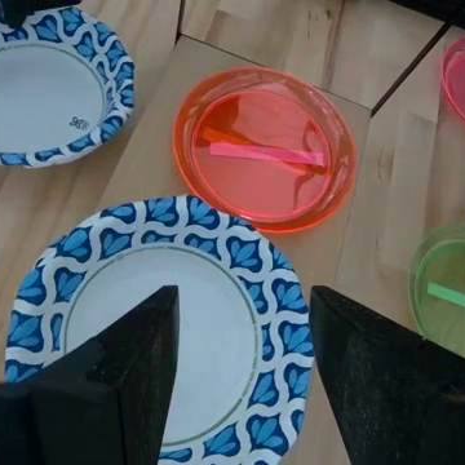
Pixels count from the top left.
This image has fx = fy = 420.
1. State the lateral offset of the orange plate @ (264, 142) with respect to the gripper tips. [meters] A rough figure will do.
right by 0.03 m
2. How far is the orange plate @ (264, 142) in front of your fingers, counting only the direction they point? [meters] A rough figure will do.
about 0.27 m
